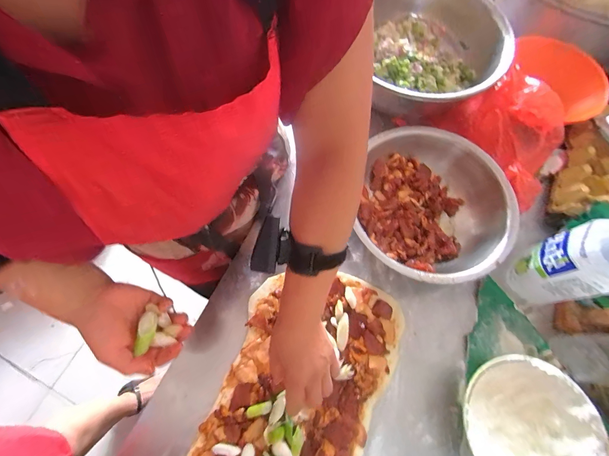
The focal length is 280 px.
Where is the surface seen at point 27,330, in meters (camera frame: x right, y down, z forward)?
(-1.259, 0.468, 1.263)

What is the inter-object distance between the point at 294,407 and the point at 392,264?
23.4 cm

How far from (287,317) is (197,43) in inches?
11.32

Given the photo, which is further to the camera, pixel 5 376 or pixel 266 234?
pixel 5 376

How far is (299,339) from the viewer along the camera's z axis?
34.1 cm

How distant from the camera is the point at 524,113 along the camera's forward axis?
0.520 metres

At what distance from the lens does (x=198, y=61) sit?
6.02 inches

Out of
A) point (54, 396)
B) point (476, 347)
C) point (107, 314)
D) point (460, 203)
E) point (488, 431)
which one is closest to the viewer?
point (107, 314)

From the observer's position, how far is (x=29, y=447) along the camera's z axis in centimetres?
55.9

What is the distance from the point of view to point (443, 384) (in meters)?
0.432

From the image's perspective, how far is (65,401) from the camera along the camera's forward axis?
3.793 ft

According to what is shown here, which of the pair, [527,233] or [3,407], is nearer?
[527,233]

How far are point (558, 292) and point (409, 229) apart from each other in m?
0.229

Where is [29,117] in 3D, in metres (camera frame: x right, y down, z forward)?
(-0.141, -0.057, 0.143)

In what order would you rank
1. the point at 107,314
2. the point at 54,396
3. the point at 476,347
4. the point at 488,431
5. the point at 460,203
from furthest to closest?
the point at 54,396 > the point at 460,203 > the point at 476,347 > the point at 488,431 > the point at 107,314

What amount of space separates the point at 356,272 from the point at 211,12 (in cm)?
43.3

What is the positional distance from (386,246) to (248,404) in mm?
328

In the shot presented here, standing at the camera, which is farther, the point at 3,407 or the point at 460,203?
the point at 3,407

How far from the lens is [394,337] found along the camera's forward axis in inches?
17.56

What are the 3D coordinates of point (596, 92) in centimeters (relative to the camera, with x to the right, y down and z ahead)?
(56.8, -26.5, 54.0)

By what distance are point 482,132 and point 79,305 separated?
69.9 cm

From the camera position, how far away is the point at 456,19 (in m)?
0.643

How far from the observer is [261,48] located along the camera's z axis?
0.163 m
